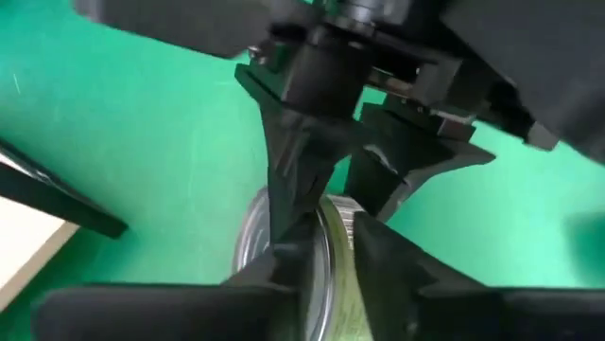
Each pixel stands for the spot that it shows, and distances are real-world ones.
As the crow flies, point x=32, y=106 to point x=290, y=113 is 9.4 inches.
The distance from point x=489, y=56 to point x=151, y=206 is 7.8 inches.
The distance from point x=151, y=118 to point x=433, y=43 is 7.9 inches.
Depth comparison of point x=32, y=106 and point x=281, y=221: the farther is point x=32, y=106.
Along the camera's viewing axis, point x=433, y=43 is 3.4 inches out.
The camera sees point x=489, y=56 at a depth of 2.8 inches.
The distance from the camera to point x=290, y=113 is 3.5 inches.
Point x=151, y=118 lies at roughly 8.8 inches from the camera.
